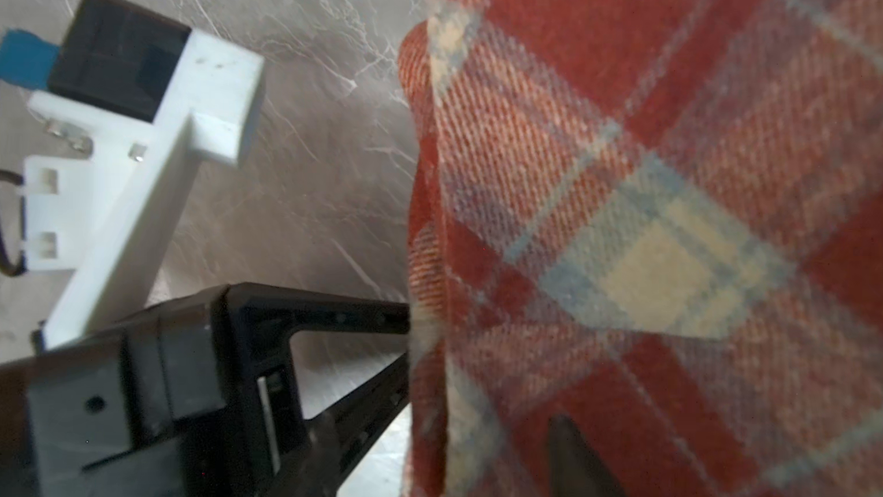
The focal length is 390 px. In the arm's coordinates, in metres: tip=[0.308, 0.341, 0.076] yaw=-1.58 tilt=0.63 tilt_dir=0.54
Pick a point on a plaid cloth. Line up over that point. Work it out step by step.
Plaid cloth: pixel (682, 177)
Going straight down, the gripper lands at: (453, 413)
Gap right in the picture ≈ 0.057 m
Gap up in the picture ≈ 0.059 m
Picture right, in the arm's axes = (cos(yaw), sin(yaw)) = (cos(-1.58), sin(-1.58)) = (-0.009, -1.000)
Picture up, in the arm's axes = (-sin(yaw), cos(yaw)) = (1.000, -0.009)
Move = gap right × picture right + gap up × picture up = 0.057 × (-0.009, -1.000) + 0.059 × (1.000, -0.009) = (0.058, -0.058) m
New position = tip + move = (0.308, 0.341) + (0.058, -0.058) = (0.366, 0.283) m
Length of the move = √(0.058² + (-0.058)²) = 0.082 m
Lined up already (within 0.02 m)? 0.082 ≥ 0.02, so no
